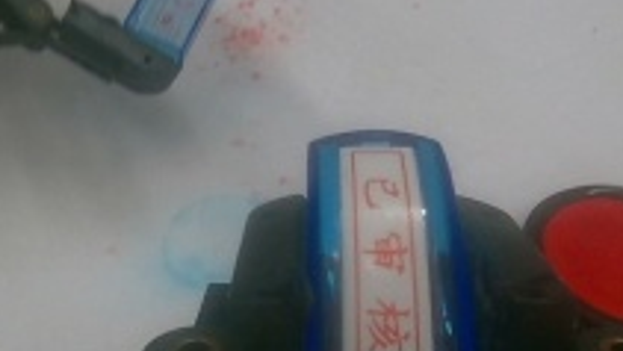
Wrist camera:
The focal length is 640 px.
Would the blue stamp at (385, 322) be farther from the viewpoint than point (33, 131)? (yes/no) no
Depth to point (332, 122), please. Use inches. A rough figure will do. 11 in
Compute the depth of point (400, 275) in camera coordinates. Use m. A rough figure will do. 0.09 m
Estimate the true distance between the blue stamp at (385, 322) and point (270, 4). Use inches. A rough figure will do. 11 in
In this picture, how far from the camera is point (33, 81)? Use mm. 301 mm
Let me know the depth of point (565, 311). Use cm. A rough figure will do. 7 cm
